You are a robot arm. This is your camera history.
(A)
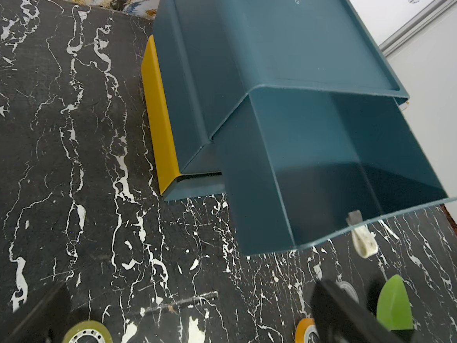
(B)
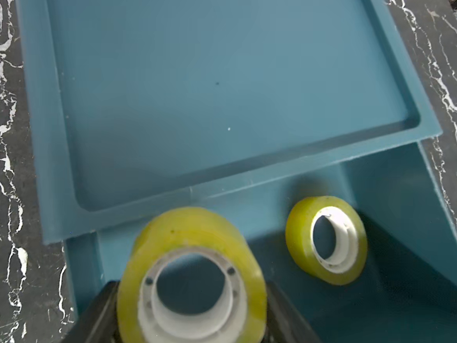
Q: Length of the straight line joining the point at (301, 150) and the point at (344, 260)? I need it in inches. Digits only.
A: 3.8
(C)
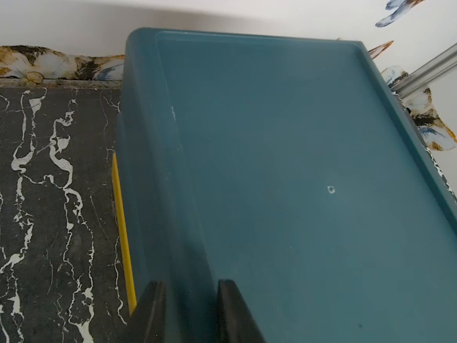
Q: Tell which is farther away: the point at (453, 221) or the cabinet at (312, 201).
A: point at (453, 221)
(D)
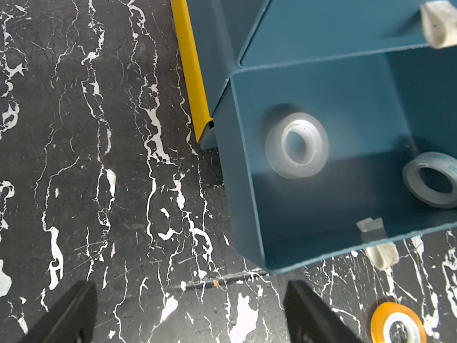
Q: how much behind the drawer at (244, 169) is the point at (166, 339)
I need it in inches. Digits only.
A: 3.6
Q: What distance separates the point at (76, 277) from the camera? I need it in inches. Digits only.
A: 9.3
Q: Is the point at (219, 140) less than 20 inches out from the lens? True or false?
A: true
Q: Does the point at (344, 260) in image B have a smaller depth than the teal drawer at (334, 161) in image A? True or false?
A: true
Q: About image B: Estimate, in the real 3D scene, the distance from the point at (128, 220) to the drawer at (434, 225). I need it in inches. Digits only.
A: 6.3
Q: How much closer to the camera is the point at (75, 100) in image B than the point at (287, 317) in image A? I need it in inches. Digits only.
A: 11.0
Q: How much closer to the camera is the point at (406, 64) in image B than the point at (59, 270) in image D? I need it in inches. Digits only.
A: 3.5
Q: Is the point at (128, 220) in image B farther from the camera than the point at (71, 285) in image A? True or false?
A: false
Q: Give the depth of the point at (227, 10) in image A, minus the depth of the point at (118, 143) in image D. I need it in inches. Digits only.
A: -2.7
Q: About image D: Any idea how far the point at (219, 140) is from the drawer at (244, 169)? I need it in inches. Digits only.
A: 1.9
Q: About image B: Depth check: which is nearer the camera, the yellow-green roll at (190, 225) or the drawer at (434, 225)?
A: yellow-green roll
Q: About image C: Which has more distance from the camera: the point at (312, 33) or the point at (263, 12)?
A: point at (312, 33)
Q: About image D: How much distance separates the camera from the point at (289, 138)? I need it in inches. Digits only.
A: 8.8
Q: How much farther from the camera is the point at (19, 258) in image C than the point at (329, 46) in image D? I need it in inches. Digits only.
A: 4.0
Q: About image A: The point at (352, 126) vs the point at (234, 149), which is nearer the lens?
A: point at (234, 149)
